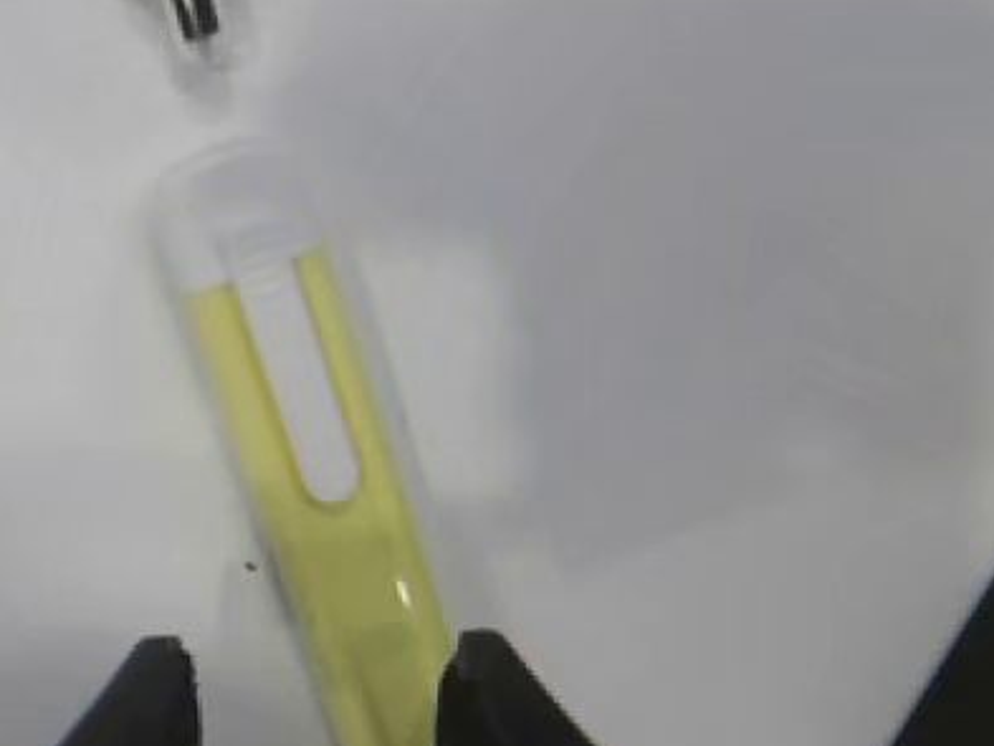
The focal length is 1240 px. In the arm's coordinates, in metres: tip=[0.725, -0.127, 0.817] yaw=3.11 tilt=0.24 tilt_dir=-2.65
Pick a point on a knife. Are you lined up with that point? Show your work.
Knife: pixel (309, 489)
Spot straight below the gripper: (283, 607)
Gap right in the image: about 0.003 m
Gap up in the image: about 0.014 m
Image right, in the arm's axes = (cos(yaw), sin(yaw)) = (cos(3.11), sin(3.11)) = (-1.000, 0.032)
Image up, in the arm's axes = (-sin(yaw), cos(yaw)) = (-0.032, -1.000)
Move = gap right * image right + gap up * image up = 0.003 * (-1.000, 0.032) + 0.014 * (-0.032, -1.000) = (-0.003, -0.014) m
Target = tip + move = (0.725, -0.127) + (-0.003, -0.014) = (0.722, -0.141) m
Distance to move = sqrt((-0.003)^2 + (-0.014)^2) = 0.014 m
Lined up (within 0.02 m)? 0.014 < 0.02, so yes
